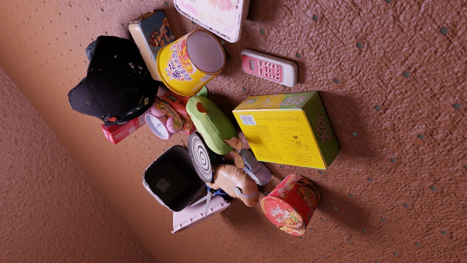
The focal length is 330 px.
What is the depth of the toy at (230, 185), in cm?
108.8
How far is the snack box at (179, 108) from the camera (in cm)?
104.8
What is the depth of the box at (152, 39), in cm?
87.1
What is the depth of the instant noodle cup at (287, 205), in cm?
89.3
